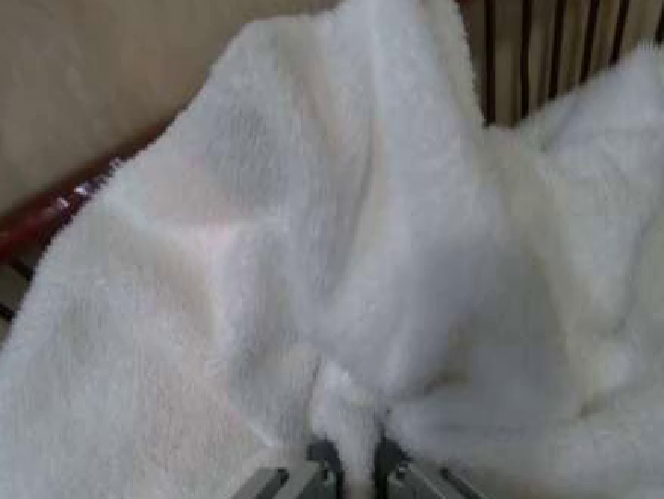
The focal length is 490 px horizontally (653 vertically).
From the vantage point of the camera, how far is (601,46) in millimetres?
248

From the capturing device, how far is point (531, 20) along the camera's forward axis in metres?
0.230

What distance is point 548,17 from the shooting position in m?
0.233

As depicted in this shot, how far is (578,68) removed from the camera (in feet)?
0.834

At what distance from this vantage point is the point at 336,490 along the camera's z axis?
16.3cm

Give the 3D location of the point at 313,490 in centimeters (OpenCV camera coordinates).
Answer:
(-0.5, 5.6, 14.9)

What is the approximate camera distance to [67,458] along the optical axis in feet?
0.576

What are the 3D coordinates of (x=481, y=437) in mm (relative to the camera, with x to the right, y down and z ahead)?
(55, 51, 175)

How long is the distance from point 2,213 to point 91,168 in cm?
4.8

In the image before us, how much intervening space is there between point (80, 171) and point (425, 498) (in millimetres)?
183

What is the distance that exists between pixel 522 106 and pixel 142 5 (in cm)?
18.5

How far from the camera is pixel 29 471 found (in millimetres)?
174

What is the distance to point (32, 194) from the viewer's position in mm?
227

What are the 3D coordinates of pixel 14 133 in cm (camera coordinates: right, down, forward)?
(-13.3, -3.6, 20.8)

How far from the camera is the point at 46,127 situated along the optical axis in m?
0.211
